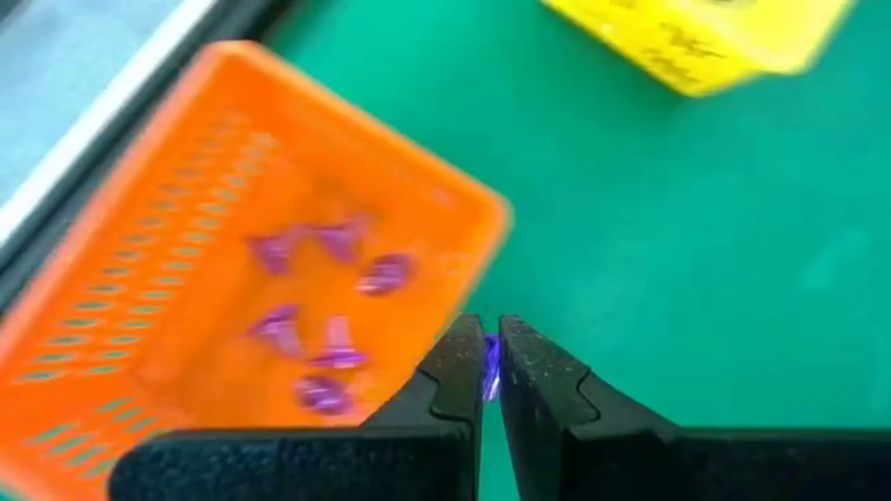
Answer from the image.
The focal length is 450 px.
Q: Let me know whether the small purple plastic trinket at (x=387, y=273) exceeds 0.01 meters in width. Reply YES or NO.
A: YES.
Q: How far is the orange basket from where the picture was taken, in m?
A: Approx. 0.189 meters.
